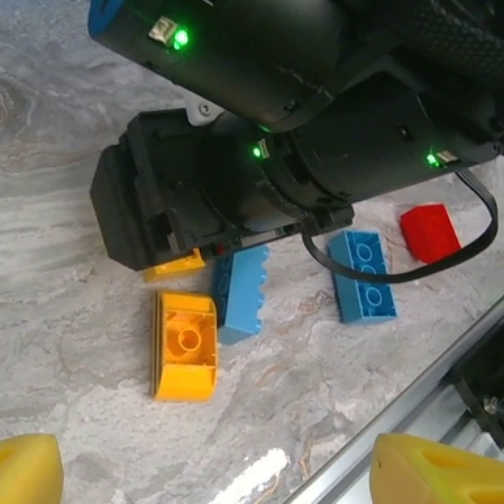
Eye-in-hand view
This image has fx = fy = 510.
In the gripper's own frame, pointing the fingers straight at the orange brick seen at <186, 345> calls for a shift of 0.6 inches left and 3.5 inches down.
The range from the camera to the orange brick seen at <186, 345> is 11.2 inches.
